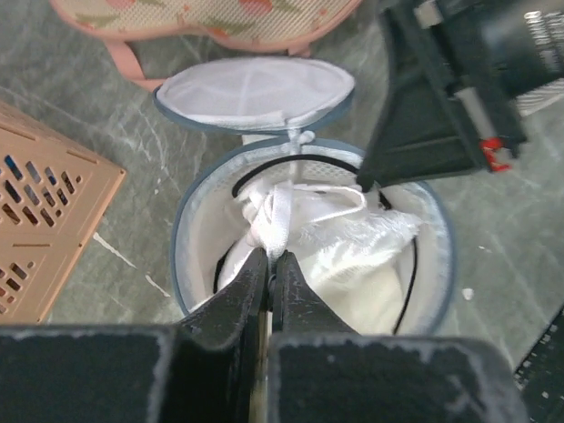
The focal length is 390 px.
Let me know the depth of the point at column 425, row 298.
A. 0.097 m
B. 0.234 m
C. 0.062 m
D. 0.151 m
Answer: B. 0.234 m
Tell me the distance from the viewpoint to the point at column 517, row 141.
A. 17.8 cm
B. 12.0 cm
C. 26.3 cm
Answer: A. 17.8 cm
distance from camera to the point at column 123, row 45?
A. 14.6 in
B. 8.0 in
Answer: A. 14.6 in
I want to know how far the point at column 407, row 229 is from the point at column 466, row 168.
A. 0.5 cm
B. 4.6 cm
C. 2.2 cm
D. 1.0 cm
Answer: B. 4.6 cm
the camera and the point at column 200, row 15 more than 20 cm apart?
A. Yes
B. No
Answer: A. Yes
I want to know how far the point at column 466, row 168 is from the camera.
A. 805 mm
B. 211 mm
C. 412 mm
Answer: B. 211 mm
